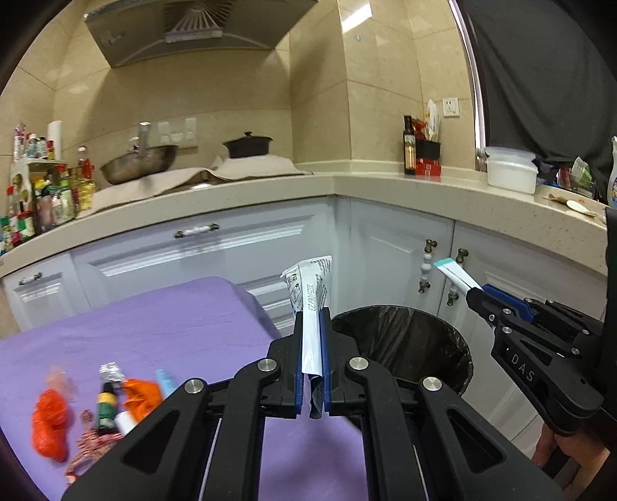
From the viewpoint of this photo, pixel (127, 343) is 0.247 m away.
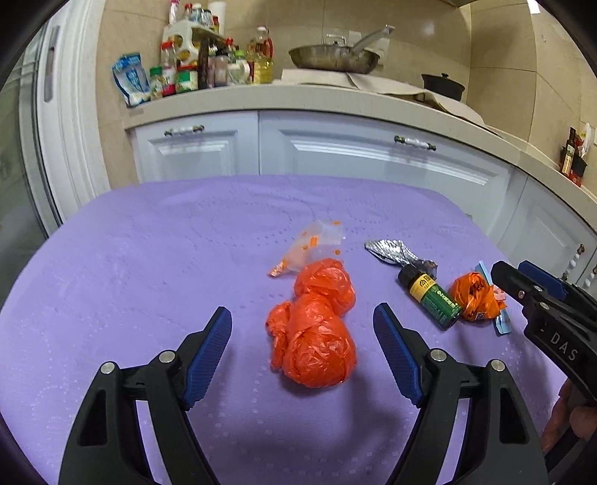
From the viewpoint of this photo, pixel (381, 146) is 0.506 m away.
